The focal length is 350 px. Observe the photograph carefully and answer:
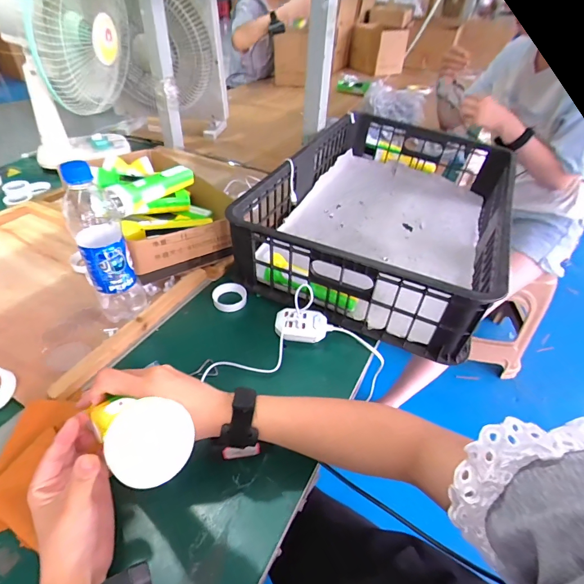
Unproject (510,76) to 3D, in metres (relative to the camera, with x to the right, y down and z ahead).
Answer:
(0.668, -0.659, 1.079)

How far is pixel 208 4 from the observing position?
953 mm

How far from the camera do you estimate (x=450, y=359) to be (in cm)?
51.9

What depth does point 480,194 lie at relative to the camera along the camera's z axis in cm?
96.2

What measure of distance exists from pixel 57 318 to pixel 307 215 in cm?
51.2

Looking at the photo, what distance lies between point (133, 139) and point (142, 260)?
0.817 m

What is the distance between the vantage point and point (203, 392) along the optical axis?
343 mm

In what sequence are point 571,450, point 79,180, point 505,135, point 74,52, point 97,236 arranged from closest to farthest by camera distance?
point 571,450 < point 79,180 < point 97,236 < point 74,52 < point 505,135

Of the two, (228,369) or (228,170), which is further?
(228,170)

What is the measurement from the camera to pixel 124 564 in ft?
1.058

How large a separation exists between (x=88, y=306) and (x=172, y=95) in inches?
27.18

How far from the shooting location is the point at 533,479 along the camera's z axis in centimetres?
25.0

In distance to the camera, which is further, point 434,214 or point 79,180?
point 434,214

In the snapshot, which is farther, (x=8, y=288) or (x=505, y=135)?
(x=505, y=135)

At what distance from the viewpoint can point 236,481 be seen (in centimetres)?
38.2

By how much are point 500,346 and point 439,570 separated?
126.9 centimetres

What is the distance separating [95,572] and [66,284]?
0.462m

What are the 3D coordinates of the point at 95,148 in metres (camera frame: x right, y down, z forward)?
(-0.546, -0.400, 0.983)

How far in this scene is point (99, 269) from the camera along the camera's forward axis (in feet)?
1.524

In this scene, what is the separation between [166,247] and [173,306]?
0.310 ft

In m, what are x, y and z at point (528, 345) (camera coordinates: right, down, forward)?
(1.147, 0.261, 1.714)

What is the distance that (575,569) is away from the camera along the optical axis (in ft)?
0.671

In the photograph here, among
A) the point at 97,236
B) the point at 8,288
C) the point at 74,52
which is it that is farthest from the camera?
the point at 74,52
